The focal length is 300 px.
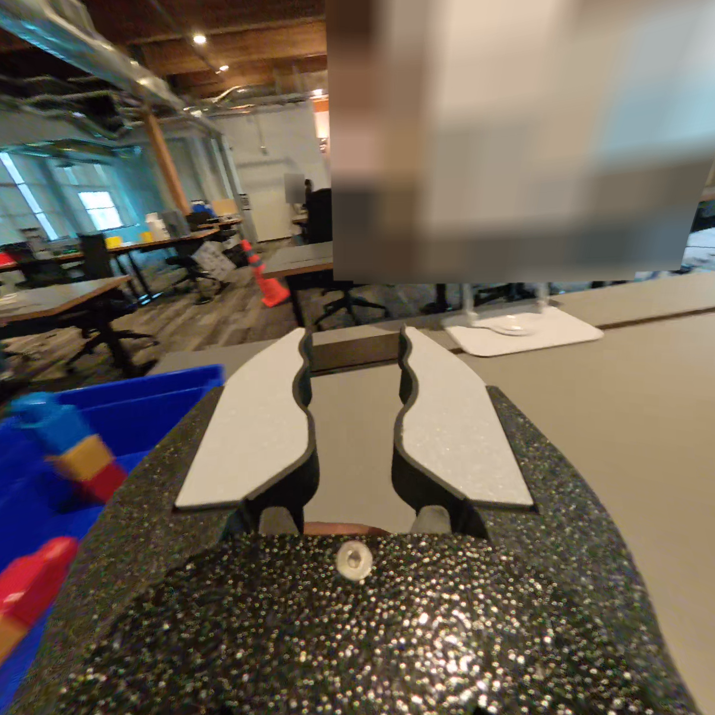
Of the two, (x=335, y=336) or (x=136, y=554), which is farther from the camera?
(x=335, y=336)

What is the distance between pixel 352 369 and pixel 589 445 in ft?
1.07

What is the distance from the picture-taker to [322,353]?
564 mm

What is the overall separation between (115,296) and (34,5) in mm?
2460

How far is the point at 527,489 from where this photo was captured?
66 mm

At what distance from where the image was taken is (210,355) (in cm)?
62.1

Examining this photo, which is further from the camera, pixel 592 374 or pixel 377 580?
pixel 592 374

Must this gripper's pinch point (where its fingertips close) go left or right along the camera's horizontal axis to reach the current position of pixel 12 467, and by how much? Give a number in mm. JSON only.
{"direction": "left", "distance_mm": 347}

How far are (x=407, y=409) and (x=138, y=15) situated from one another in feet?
20.00

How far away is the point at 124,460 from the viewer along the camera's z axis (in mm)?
383

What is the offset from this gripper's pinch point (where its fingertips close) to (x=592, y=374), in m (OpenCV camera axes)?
(0.324, 0.033, 0.269)

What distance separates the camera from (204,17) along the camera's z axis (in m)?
3.83

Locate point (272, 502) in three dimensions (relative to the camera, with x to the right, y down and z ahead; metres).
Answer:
(-0.019, 0.032, 0.066)

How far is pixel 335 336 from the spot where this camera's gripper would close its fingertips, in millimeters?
484

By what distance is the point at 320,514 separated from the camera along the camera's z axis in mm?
288

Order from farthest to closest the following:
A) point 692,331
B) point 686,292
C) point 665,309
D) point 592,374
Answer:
point 686,292 → point 665,309 → point 692,331 → point 592,374

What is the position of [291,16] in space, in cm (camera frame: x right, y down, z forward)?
(-86.5, -446.3, 392.7)

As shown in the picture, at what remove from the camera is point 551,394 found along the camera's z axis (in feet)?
1.27

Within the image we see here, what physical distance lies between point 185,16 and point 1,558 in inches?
235.02

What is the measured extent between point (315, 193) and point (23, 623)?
3.28 metres

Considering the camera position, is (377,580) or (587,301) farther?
(587,301)

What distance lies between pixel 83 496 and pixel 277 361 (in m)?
0.39

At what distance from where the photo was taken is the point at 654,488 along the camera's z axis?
268 millimetres

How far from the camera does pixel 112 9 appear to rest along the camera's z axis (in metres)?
3.51

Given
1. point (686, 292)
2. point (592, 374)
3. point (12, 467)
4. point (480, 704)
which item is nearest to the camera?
point (480, 704)

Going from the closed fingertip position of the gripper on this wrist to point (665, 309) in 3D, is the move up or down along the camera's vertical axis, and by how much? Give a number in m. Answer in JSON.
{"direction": "up", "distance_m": 0.077}

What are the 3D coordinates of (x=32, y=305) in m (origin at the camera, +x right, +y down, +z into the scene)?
(-1.861, -0.298, 1.718)
